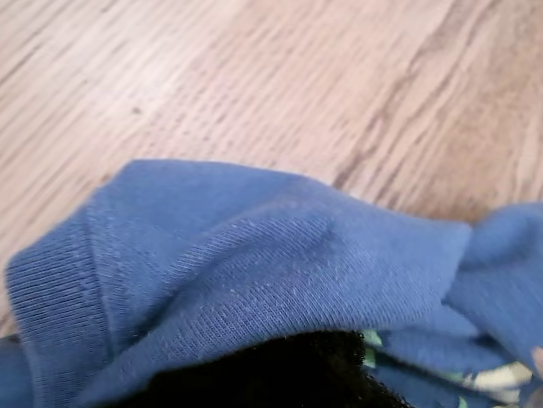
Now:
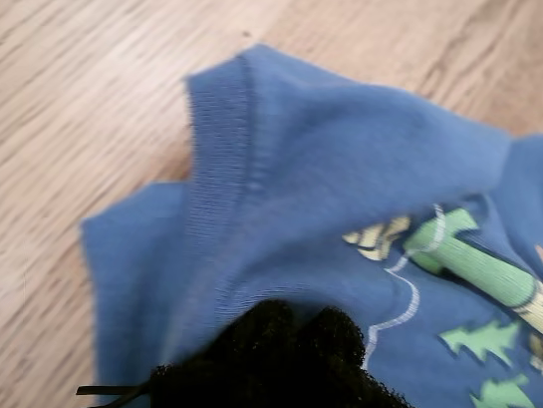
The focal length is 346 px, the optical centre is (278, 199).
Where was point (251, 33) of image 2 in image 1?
[143, 109]
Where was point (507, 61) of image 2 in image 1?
[465, 95]
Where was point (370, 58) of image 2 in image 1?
[297, 116]
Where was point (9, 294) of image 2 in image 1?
out of view
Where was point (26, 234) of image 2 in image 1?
out of view
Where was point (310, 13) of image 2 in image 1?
[218, 73]
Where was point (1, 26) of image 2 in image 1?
out of view
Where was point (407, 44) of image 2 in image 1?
[343, 93]
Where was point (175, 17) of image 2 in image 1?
[40, 104]
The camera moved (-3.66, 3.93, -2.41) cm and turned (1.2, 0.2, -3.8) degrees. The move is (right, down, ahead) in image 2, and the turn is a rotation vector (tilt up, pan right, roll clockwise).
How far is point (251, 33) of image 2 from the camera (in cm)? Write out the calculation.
In image 1: (143, 109)
Lens distortion: small
Without the rotation = (143, 109) rotated by (-1.2, -0.2, 3.8) degrees = (148, 108)
Parallax in x = 148 − 251 = -103 px
Pixels from centre = 148 − 278 = -130 px
Depth = (focal length × move right − pixels from centre × move ahead) ÷ parallax = (346 × (-3.66) − (-130) × (-2.41)) ÷ (-103) = (-1266.36 − 313.3) ÷ (-103) = -1579.66 ÷ (-103) = 15.3 cm
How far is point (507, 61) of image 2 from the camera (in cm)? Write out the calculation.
In image 1: (465, 95)
Lens distortion: small
Without the rotation = (465, 95) rotated by (-1.2, -0.2, 3.8) degrees = (469, 115)
Parallax in y = 115 − 61 = 54 px
Pixels from centre = 115 − 199 = -84 px
Depth = (focal length × move down − pixels from centre × move ahead) ÷ parallax = (346 × 3.93 − (-84) × (-2.41)) ÷ 54 = (1359.78 − 202.44) ÷ 54 = 1157.34 ÷ 54 = 21.4 cm
